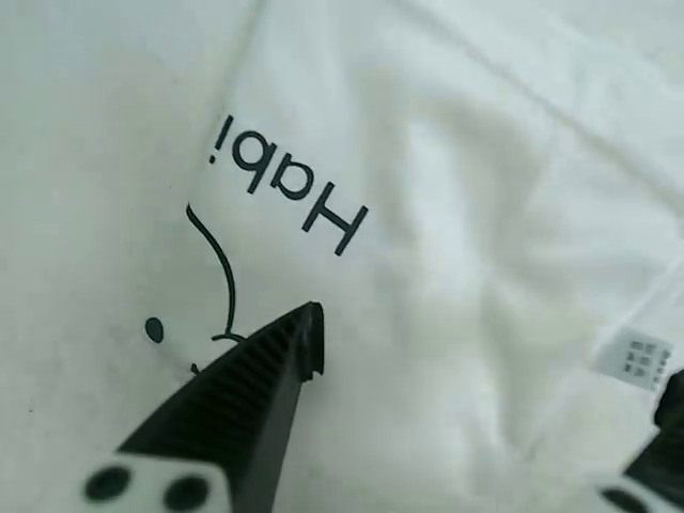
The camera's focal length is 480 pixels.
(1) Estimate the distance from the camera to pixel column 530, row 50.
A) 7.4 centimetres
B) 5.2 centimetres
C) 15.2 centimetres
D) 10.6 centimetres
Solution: C) 15.2 centimetres
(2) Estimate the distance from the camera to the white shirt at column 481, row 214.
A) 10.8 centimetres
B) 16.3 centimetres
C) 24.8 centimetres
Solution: B) 16.3 centimetres
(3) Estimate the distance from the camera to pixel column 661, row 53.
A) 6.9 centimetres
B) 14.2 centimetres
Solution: B) 14.2 centimetres
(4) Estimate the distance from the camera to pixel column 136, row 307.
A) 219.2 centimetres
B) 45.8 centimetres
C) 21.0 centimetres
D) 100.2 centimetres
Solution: C) 21.0 centimetres
